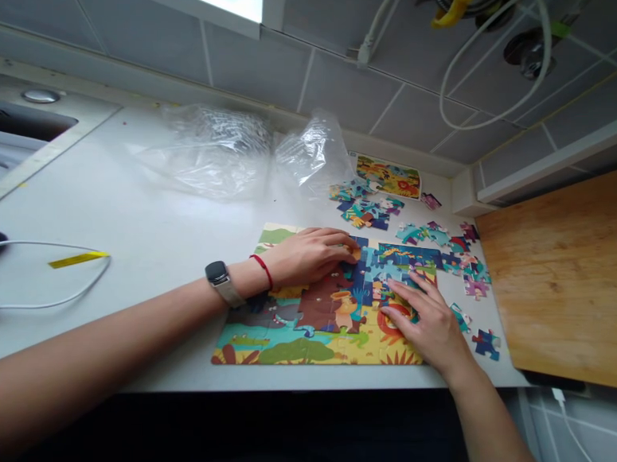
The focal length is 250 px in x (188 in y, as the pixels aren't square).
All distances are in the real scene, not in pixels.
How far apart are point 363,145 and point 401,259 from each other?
0.337 metres

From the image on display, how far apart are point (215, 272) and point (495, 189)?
1.635 ft

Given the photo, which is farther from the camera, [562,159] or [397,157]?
[397,157]

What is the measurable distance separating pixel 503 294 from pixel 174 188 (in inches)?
23.43

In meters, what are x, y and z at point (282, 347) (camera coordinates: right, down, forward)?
(-0.026, 0.191, 0.352)

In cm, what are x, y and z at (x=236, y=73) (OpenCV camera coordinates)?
(-11.6, -34.0, 39.8)

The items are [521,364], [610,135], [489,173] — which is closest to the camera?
[610,135]

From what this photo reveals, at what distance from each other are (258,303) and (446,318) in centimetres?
24.6

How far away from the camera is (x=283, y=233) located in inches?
16.28

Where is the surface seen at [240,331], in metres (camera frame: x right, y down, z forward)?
(-0.076, 0.160, 0.354)

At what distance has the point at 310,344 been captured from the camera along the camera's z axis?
0.356 meters

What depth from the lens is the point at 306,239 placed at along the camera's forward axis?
0.358 m

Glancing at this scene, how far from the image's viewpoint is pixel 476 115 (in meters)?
0.362

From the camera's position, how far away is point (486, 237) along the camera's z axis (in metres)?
0.468

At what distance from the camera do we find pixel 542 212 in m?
0.363

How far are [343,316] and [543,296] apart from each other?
1.050ft

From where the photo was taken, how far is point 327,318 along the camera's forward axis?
369mm

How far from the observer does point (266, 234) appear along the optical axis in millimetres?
410

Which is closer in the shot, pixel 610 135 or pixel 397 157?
pixel 610 135

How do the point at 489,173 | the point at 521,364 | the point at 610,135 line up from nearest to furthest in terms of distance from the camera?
the point at 610,135 → the point at 521,364 → the point at 489,173

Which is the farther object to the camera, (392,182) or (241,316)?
(392,182)

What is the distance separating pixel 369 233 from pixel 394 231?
0.056 metres

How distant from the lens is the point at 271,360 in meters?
0.346
